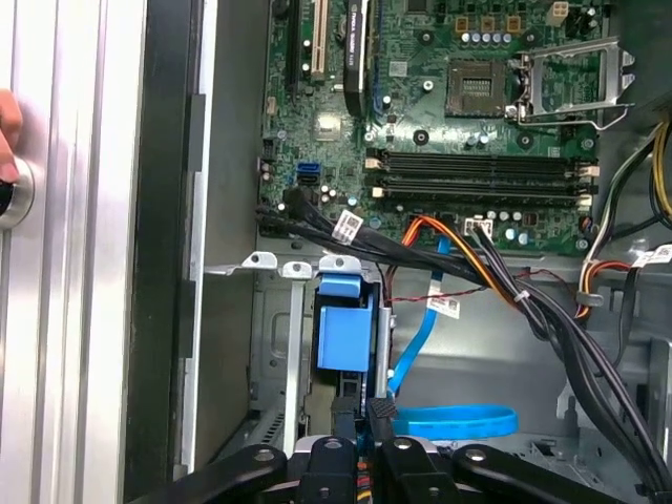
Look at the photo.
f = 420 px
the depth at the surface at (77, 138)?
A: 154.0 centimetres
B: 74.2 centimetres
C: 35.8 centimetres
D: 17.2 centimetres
C
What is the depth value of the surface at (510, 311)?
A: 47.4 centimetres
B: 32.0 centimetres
B
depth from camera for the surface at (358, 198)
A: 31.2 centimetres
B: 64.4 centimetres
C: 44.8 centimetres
A
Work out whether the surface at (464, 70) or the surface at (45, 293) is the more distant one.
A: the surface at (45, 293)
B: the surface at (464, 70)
A
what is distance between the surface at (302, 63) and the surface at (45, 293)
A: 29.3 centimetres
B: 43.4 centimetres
A
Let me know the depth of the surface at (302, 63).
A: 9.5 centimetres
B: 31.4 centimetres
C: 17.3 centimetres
B
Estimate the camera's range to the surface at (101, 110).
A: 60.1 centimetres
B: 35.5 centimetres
B
